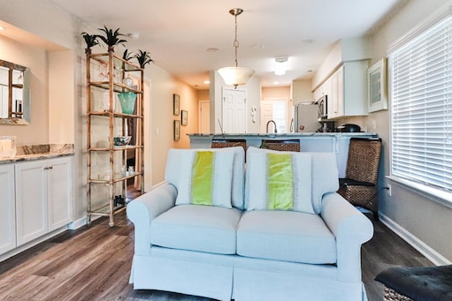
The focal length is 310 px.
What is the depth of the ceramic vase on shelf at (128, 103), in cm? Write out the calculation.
Opposite edges: (127, 91), (127, 114)
Actual span ~ 29.1 cm
Apparent span = 114 - 91 = 23 px
Distance = focal length * actual span / apparent span = 310 * 29.1 / 23 = 392.2 cm
